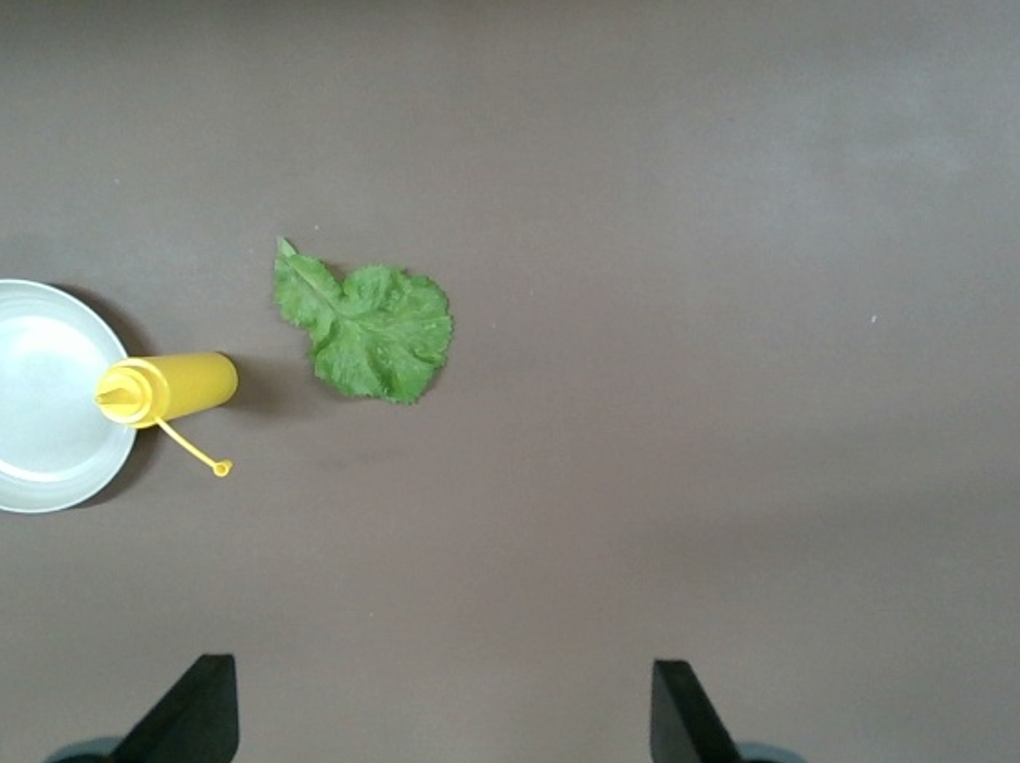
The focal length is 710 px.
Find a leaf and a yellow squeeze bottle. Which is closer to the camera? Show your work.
Leaf: pixel (379, 324), depth ≈ 59.7 cm
Yellow squeeze bottle: pixel (145, 392), depth ≈ 46.3 cm
Depths: 46.3 < 59.7
Closer to the camera: yellow squeeze bottle
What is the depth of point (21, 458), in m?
0.61
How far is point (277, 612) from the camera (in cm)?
64.3
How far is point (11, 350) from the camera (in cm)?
59.9
